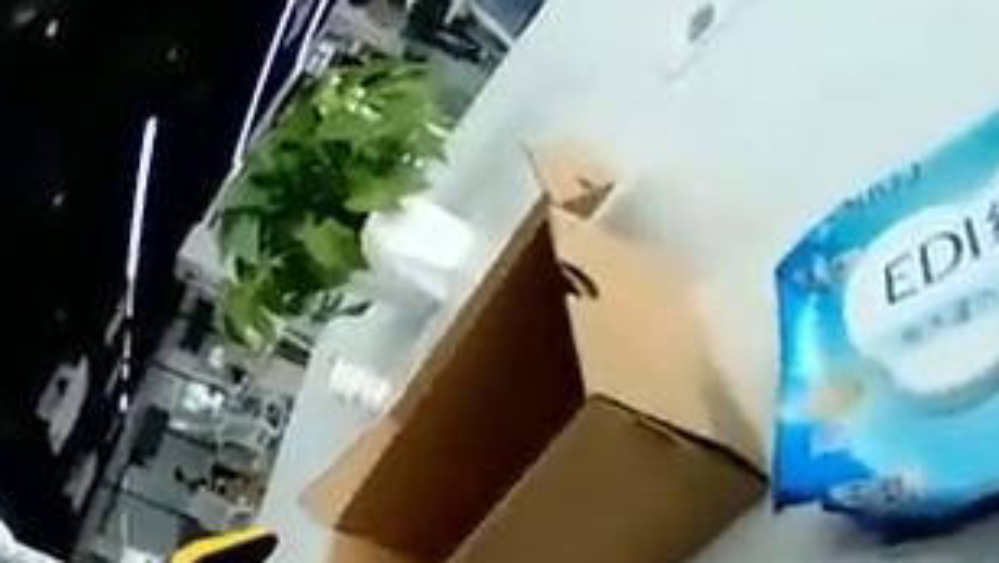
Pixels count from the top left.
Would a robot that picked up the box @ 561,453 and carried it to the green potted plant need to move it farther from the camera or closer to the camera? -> farther
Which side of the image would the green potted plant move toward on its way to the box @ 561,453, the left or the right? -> right
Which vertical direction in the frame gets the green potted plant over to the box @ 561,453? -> down
